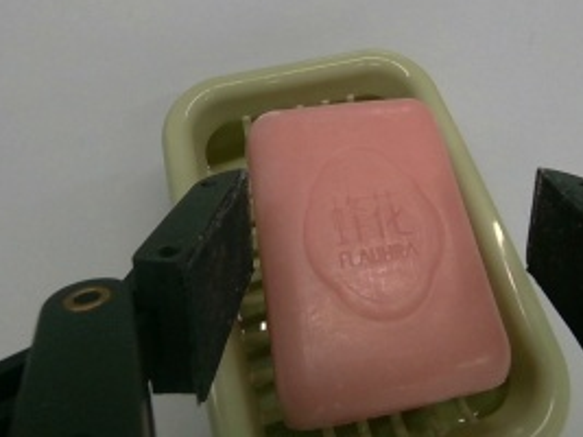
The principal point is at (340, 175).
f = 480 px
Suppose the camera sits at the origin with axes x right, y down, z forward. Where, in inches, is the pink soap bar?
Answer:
(0.4, 1.3, 3.9)
